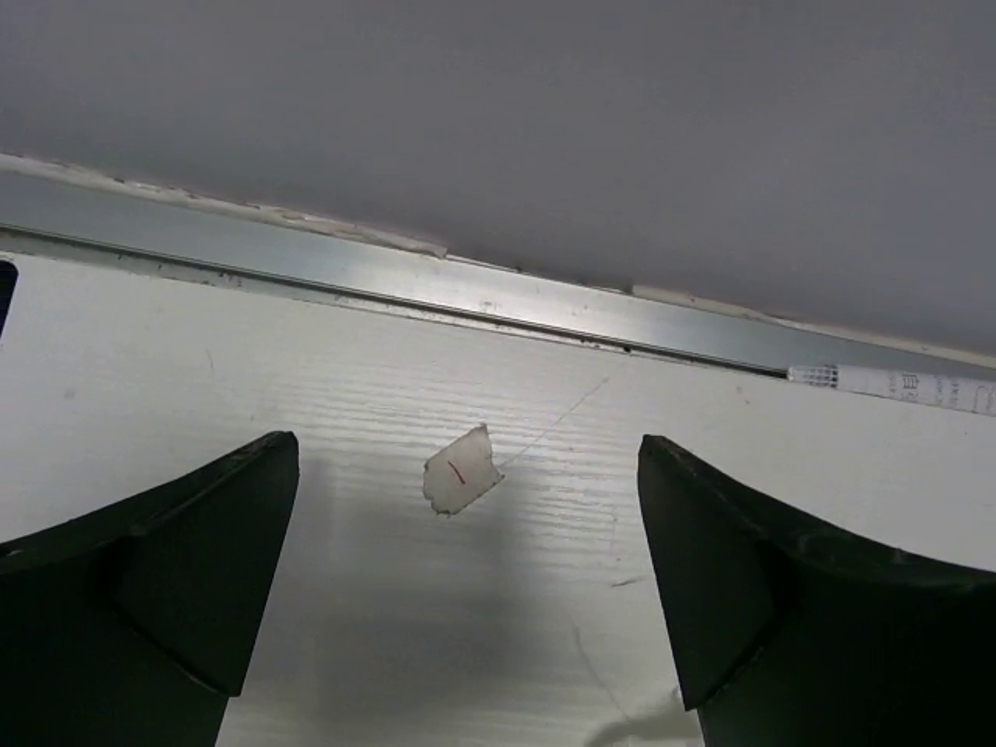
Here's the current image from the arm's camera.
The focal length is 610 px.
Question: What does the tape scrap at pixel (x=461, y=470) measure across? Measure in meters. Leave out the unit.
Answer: 0.028

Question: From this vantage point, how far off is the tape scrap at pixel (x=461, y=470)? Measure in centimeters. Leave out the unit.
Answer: 21.0

